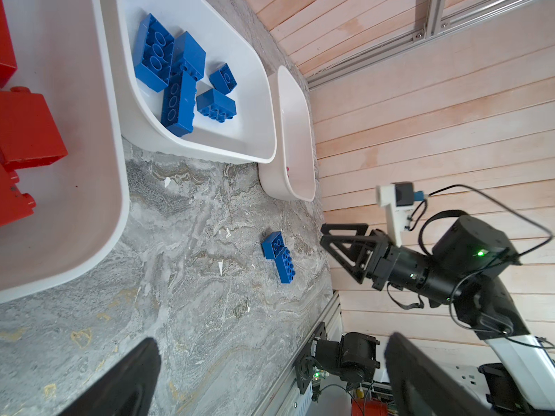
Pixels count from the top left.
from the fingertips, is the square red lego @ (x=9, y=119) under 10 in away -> yes
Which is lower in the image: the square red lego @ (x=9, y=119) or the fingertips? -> the fingertips
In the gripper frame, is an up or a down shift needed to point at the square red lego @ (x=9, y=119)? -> up
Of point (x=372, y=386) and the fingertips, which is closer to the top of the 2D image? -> the fingertips
